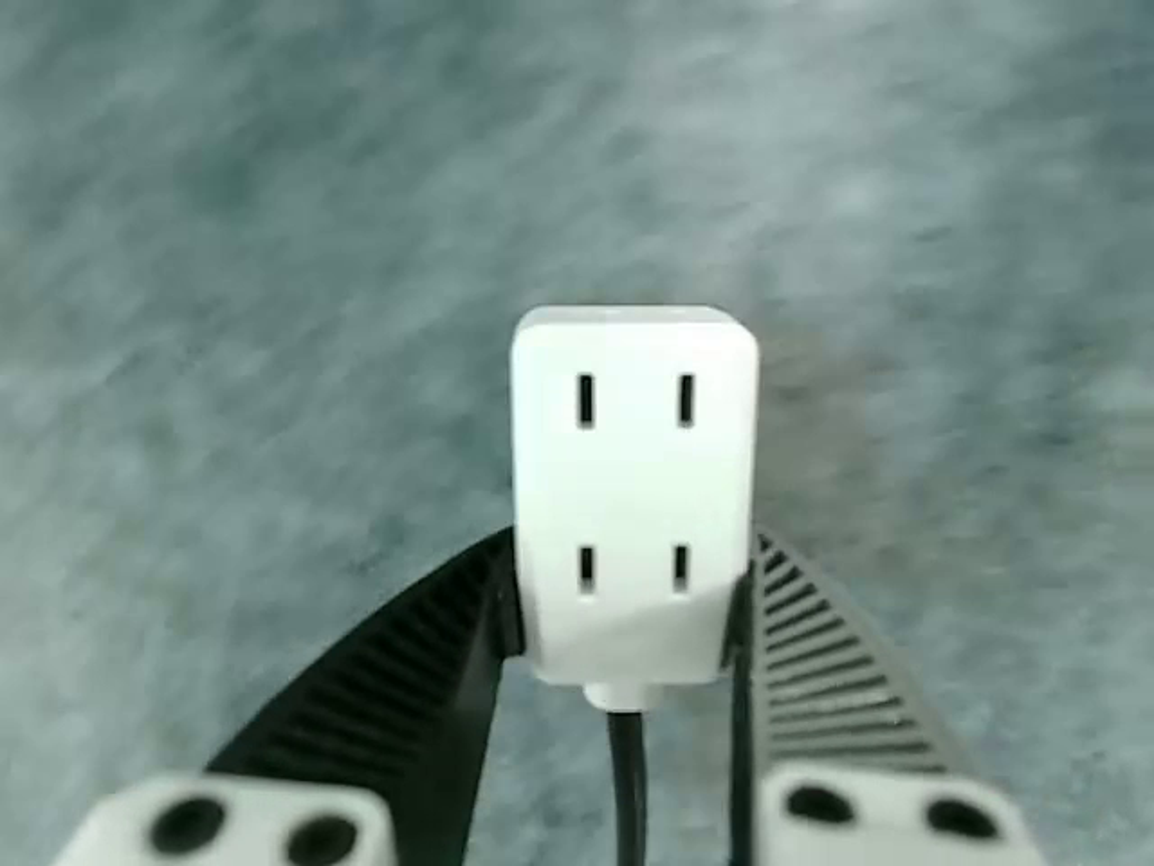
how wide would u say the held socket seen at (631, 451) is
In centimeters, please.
3.1 centimeters
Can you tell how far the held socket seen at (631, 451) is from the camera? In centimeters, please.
10.2 centimeters
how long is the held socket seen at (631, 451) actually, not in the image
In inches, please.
2.3 inches
